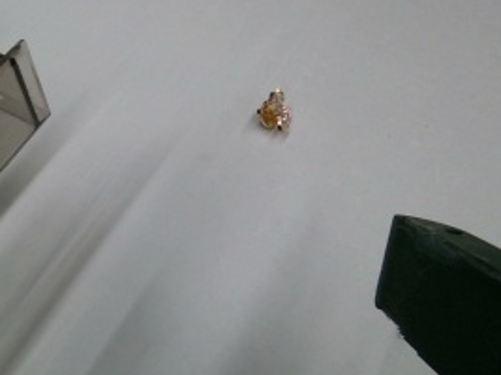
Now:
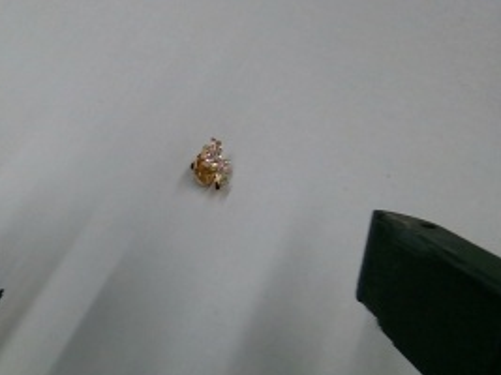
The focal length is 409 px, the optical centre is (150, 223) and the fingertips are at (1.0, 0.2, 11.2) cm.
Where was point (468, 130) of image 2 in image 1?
[498, 93]
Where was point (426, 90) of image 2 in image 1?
[462, 60]
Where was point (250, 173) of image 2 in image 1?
[309, 117]
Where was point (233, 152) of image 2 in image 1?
[294, 100]
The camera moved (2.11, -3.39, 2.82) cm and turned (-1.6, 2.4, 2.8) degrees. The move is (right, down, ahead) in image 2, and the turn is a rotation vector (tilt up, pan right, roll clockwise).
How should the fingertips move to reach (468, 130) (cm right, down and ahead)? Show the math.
Match in image 1: (498, 93)
Lens distortion: small
With the camera's turn undone = (498, 93) rotated by (1.6, -2.4, -2.8) degrees = (466, 69)
Parallax in y = 69 − 130 = -61 px
Pixels from centre = 69 − 223 = -154 px
Depth = (focal length × move down − pixels from centre × move ahead) ÷ parallax = (409 × (-3.39) − (-154) × 2.82) ÷ (-61) = (-1386.51 − (-434.28)) ÷ (-61) = -952.23 ÷ (-61) = 15.6 cm
Right of the camera ≈ 12.3 cm
Down from the camera ≈ -3.6 cm
Offset = (right, down, depth) − fingertips = (12.3, -3.6, 15.6) − (1.0, 0.2, 11.2) = (11.3, -3.8, 4.4) cm
Between the fingers? no
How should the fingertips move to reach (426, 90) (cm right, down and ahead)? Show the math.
Match in image 1: (462, 60)
Lens distortion: small
With the camera's turn undone = (462, 60) rotated by (1.6, -2.4, -2.8) degrees = (431, 37)
Parallax in y = 37 − 90 = -53 px
Pixels from centre = 37 − 223 = -186 px
Depth = (focal length × move down − pixels from centre × move ahead) ÷ parallax = (409 × (-3.39) − (-186) × 2.82) ÷ (-53) = (-1386.51 − (-524.52)) ÷ (-53) = -861.99 ÷ (-53) = 16.3 cm
Right of the camera ≈ 11.2 cm
Down from the camera ≈ -5.4 cm
Offset = (right, down, depth) − fingertips = (11.2, -5.4, 16.3) − (1.0, 0.2, 11.2) = (10.2, -5.6, 5.1) cm
Between the fingers? no
